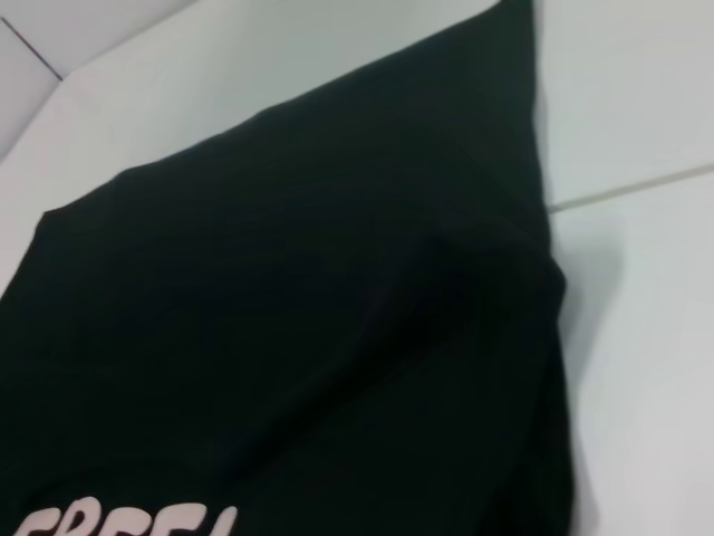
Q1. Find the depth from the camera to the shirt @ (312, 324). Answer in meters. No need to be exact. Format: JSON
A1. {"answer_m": 0.39}

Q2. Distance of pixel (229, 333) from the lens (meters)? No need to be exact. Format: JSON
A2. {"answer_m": 0.42}

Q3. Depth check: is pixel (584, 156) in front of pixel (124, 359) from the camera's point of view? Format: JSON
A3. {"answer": true}

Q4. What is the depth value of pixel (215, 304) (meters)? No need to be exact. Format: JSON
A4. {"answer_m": 0.45}

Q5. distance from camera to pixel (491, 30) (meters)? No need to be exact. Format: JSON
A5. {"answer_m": 0.48}

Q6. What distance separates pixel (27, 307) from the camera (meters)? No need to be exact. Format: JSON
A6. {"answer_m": 0.60}

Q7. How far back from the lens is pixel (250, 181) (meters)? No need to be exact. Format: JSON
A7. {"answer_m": 0.53}

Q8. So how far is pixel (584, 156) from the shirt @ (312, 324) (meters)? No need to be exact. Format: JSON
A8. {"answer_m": 0.17}

